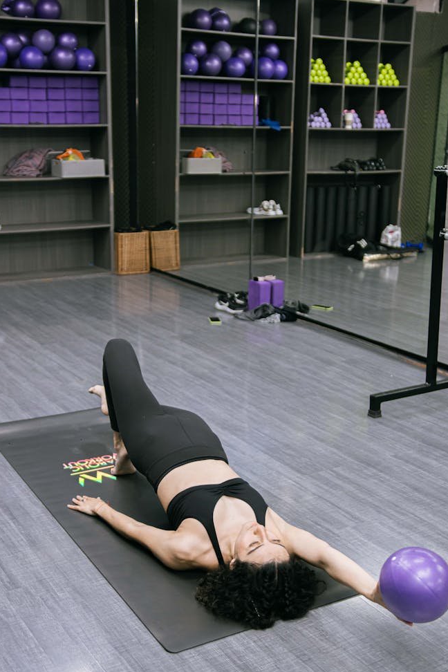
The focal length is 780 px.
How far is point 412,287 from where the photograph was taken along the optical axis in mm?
5764

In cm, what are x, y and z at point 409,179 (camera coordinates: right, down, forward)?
(113, -96, 477)

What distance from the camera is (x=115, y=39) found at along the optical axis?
6.97 m

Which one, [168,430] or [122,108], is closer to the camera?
[168,430]

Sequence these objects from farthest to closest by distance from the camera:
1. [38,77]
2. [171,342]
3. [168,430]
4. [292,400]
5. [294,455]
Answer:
1. [38,77]
2. [171,342]
3. [292,400]
4. [294,455]
5. [168,430]

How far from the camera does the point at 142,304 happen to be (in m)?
5.96

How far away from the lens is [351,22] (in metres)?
6.86

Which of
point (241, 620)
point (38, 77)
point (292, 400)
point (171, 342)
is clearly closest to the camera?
point (241, 620)

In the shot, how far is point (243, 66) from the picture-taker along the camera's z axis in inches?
270

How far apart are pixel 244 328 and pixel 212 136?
255 cm

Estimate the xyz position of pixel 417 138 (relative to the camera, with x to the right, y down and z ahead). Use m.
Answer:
(1.18, -1.20, 4.76)

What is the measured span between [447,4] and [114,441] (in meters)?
2.71

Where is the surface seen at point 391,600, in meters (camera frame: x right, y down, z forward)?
(0.40, 0.63, 1.84)

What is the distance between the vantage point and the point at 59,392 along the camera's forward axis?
3977 millimetres

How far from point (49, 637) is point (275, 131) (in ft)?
19.8

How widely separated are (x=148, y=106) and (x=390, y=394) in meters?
4.35

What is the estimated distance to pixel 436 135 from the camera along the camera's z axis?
14.0 ft

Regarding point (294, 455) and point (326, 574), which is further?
point (294, 455)

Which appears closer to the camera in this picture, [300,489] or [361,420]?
[300,489]

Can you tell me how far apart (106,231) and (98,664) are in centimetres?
532

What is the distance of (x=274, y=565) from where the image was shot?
2.04 m

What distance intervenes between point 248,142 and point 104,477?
5108 millimetres

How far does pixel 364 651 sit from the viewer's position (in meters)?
2.08
